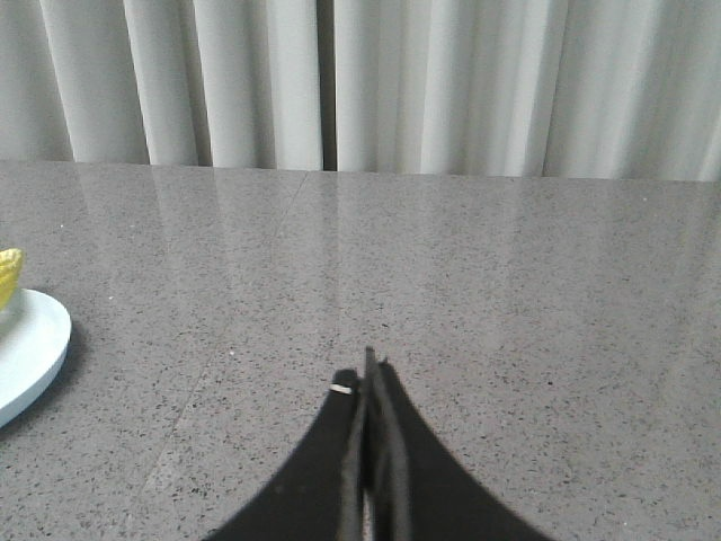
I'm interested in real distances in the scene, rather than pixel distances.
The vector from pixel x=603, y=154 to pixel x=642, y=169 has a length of 6.3 cm.
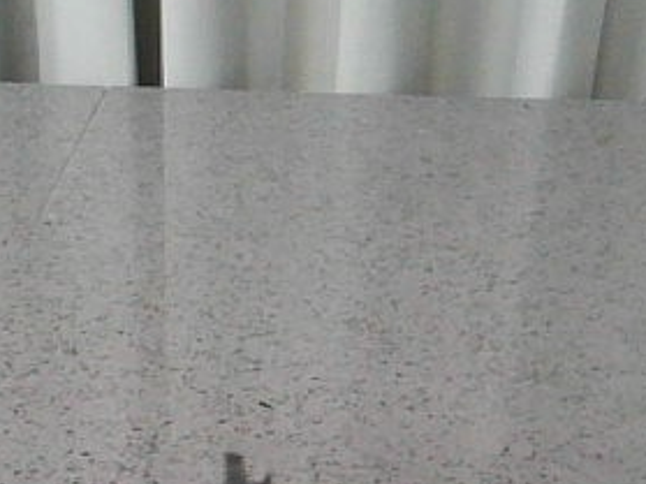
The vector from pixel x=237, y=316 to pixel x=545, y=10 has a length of 34.8 cm.
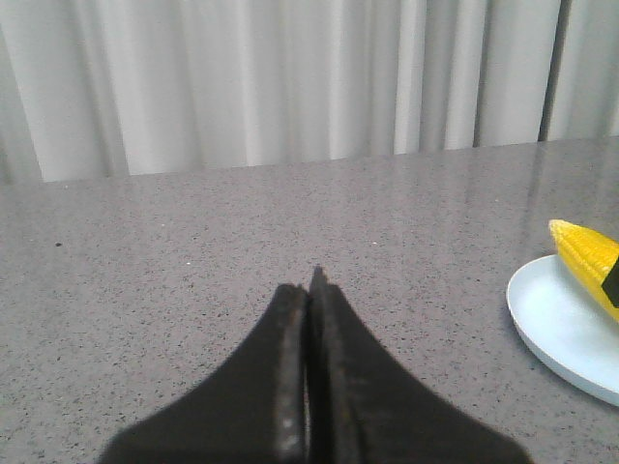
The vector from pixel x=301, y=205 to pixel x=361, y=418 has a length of 55.6 cm.
